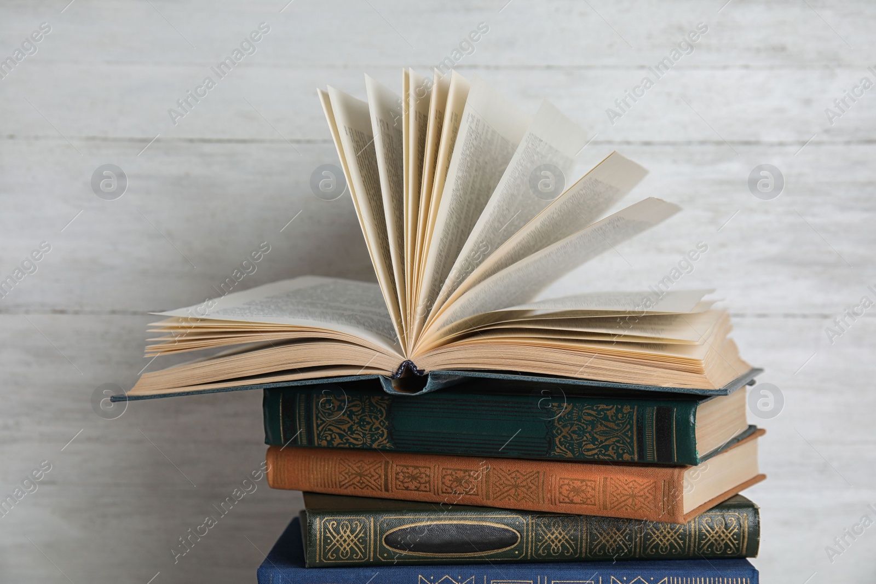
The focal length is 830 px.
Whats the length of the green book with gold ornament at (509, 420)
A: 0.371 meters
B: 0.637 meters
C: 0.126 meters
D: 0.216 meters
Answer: D
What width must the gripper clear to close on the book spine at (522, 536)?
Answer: 0.022 meters
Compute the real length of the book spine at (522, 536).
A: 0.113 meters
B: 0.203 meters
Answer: B
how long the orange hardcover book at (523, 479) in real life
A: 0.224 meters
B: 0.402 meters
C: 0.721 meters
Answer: A
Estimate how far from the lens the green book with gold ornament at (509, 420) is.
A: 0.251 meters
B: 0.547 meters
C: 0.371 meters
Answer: C
